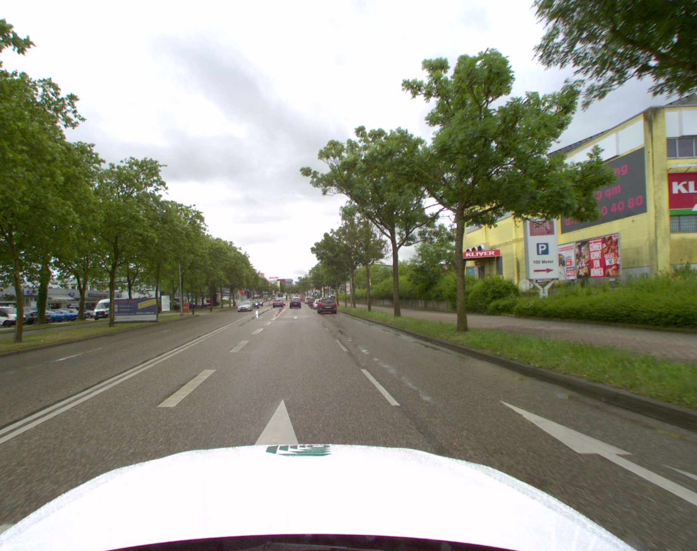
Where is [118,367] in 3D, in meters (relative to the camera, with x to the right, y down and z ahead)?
(-5.42, 2.13, 8.36)

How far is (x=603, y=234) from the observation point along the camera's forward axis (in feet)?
100

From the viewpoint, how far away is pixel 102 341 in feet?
54.3

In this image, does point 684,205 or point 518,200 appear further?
point 684,205

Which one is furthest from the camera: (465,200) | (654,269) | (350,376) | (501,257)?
(501,257)

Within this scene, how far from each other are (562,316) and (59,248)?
24.1 m

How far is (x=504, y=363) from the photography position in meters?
9.46

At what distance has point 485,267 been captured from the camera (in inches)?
1926

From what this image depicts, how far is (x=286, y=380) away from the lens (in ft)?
23.8

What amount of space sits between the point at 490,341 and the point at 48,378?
1090 cm

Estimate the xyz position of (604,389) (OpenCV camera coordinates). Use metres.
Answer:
(3.86, 1.75, 6.57)

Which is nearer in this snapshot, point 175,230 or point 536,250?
point 536,250

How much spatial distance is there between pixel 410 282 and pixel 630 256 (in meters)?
17.0

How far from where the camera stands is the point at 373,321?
2518 centimetres

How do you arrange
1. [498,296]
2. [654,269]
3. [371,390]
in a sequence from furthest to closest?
[654,269] > [498,296] > [371,390]

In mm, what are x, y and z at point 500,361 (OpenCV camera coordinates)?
(3446, 2000, 9624)

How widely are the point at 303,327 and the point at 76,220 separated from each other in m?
11.3

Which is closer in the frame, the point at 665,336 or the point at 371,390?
the point at 371,390

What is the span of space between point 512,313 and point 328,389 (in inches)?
733

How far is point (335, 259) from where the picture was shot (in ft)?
133

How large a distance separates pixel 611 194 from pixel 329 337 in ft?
81.2

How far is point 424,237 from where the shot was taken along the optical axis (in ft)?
74.7

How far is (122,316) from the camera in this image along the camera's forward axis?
28551 millimetres
